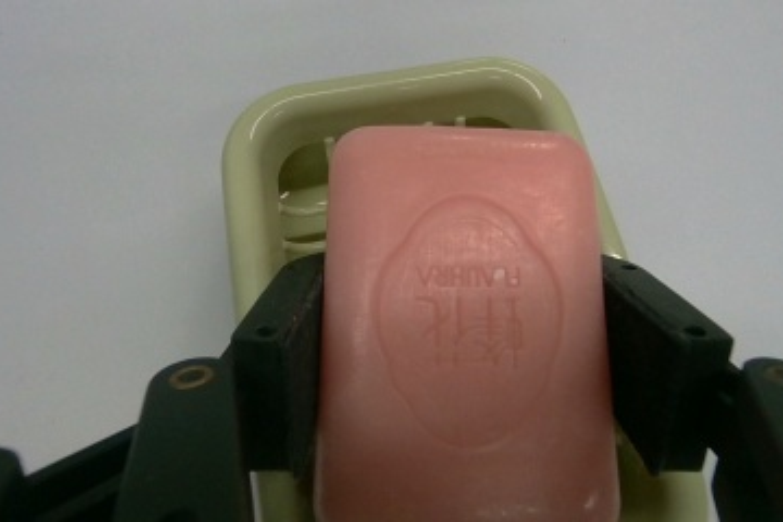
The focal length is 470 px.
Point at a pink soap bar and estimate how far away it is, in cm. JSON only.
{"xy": [466, 431], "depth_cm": 6.9}
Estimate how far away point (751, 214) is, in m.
0.14
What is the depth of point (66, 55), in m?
0.15
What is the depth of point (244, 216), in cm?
10.3
